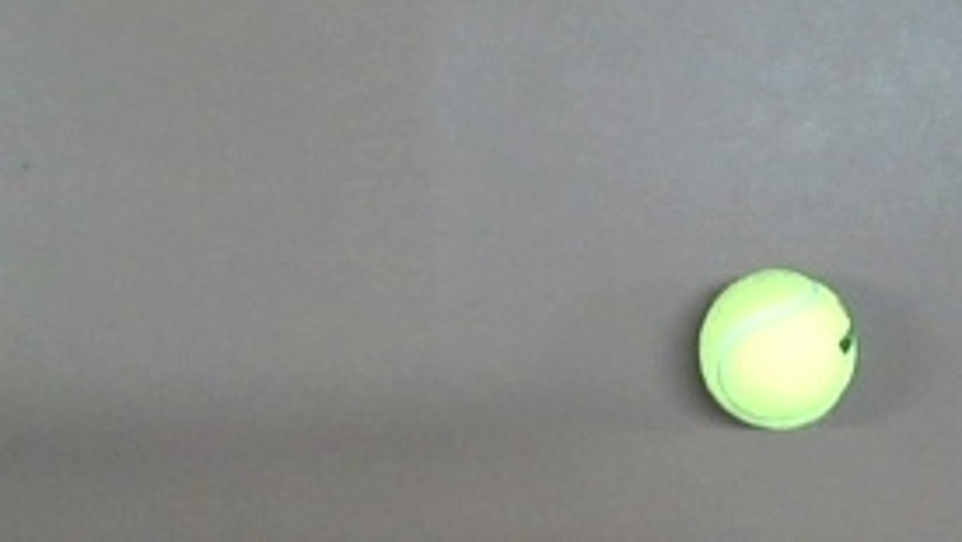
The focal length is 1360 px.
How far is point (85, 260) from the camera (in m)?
0.608
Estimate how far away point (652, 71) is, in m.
0.594
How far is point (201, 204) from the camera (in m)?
0.604
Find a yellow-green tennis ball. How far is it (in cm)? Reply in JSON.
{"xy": [778, 326], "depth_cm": 55.5}
